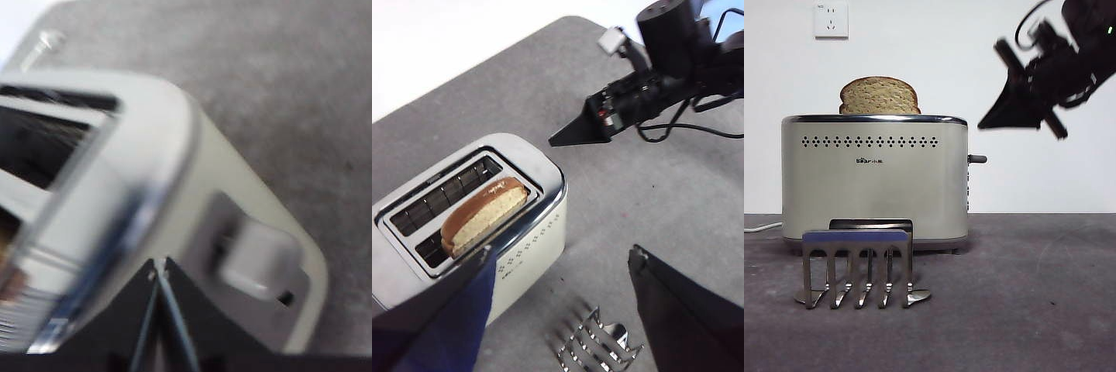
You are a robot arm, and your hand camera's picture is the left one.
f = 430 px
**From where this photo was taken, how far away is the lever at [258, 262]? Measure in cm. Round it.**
Approximately 16 cm

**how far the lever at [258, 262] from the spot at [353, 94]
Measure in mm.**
Approximately 238 mm

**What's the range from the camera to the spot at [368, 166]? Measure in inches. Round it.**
Approximately 12 in

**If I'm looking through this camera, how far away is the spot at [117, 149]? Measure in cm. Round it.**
Approximately 17 cm

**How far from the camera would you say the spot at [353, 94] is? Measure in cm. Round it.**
Approximately 35 cm

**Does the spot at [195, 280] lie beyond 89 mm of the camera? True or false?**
True

